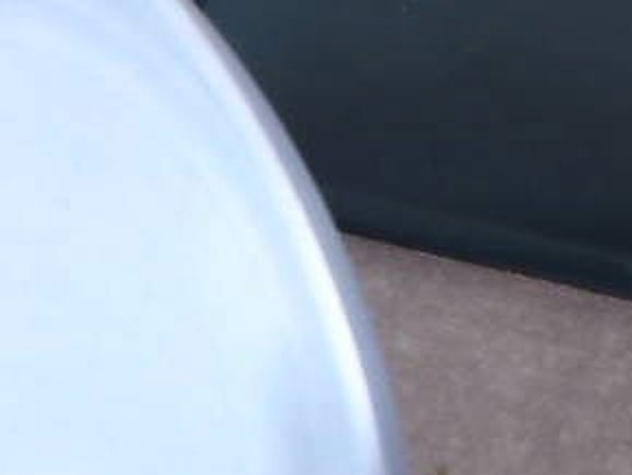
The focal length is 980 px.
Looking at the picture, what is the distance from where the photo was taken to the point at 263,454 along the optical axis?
0.499ft

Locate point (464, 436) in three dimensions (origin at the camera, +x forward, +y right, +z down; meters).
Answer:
(0.310, 0.048, 0.064)

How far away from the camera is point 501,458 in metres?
0.30

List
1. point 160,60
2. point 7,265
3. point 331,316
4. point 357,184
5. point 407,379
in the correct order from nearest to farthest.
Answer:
1. point 331,316
2. point 160,60
3. point 7,265
4. point 407,379
5. point 357,184

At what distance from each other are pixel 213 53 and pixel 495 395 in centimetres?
22.1

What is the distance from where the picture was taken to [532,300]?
1.043 ft

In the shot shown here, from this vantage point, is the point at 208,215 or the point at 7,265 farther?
the point at 7,265

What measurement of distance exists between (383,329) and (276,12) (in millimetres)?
129

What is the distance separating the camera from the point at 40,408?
0.596 feet

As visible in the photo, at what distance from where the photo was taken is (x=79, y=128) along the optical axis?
16.0cm

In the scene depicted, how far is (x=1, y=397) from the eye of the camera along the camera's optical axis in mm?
187

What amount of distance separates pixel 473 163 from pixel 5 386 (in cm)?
19.4

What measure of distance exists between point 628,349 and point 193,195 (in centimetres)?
19.8

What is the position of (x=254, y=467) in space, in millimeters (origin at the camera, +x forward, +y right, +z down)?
(154, -10, 36)

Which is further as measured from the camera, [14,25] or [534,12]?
[534,12]

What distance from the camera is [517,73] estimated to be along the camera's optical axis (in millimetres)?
343

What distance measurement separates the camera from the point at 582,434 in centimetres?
30.0

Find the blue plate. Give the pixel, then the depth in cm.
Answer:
[14, 287], 17.9 cm
